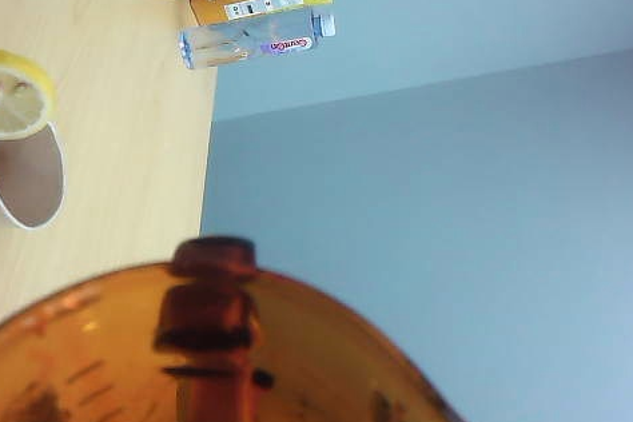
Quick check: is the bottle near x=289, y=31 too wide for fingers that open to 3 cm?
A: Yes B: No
A
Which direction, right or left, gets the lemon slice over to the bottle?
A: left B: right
B
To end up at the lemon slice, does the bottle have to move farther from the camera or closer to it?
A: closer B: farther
A
